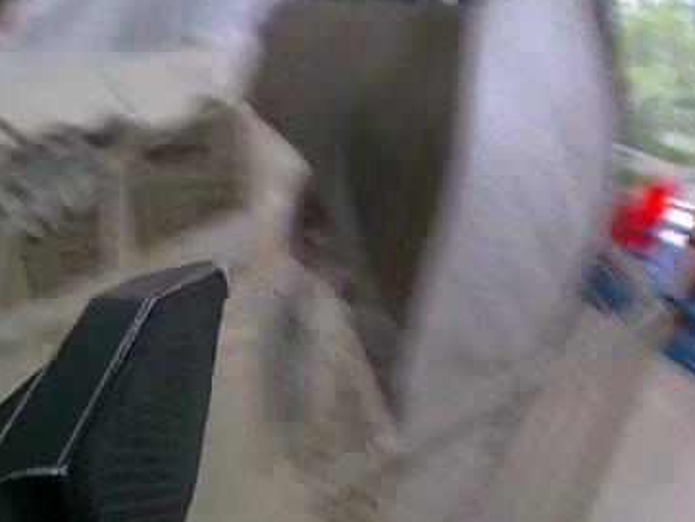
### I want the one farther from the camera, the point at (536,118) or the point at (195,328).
the point at (536,118)

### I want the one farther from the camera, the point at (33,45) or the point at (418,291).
the point at (33,45)

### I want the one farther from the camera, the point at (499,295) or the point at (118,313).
the point at (499,295)

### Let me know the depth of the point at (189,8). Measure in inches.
39.1 inches

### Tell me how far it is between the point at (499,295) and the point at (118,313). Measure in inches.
6.7 inches

